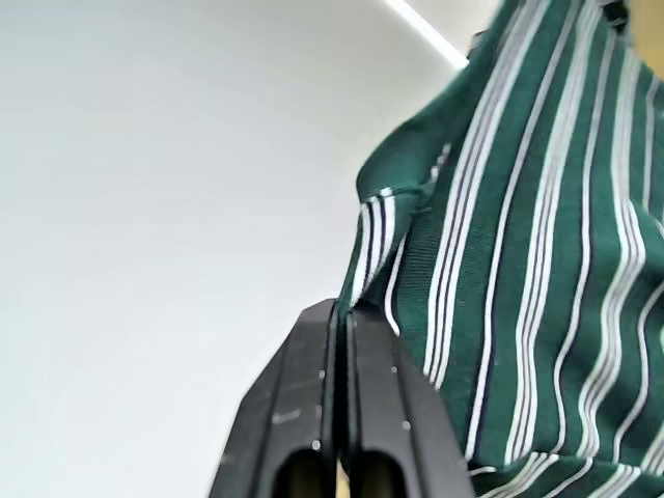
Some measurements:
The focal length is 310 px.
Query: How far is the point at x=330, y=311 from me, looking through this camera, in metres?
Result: I'd estimate 0.080 metres.
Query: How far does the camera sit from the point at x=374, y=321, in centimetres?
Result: 7.6 centimetres.
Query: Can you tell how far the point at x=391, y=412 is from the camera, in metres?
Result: The depth is 0.057 metres.
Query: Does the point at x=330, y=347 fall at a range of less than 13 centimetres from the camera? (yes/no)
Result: yes
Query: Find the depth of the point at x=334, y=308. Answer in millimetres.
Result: Roughly 81 millimetres from the viewpoint.
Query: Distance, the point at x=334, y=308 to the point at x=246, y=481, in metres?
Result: Best guess: 0.041 metres.
